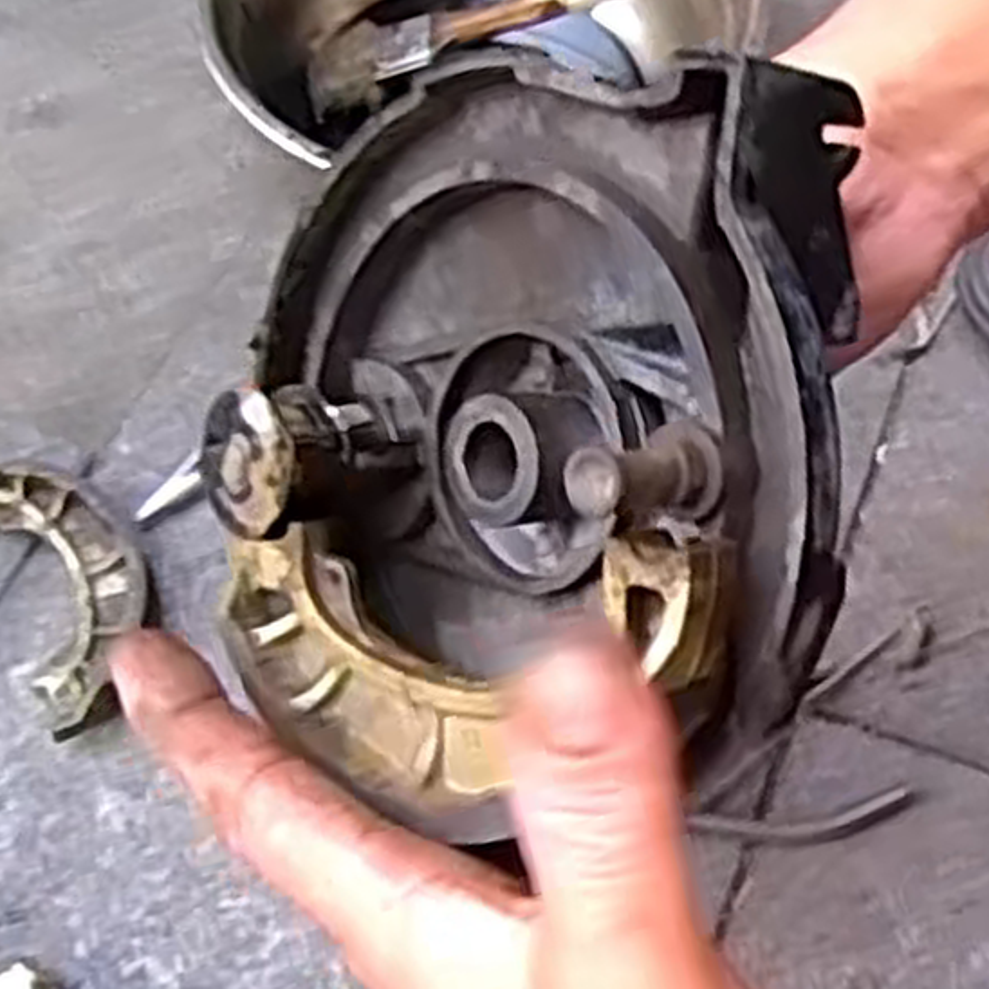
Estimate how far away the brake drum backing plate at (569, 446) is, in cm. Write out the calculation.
Edges: (488, 52), (488, 845)
Physical span ≈ 15.6 cm
Span in pixels = 845 − 52 = 793 px
Focal length ≈ 1450 px
Depth = focal length × physical span ÷ span in pixels = 1450 × 15.6 ÷ 793 = 28.5 cm
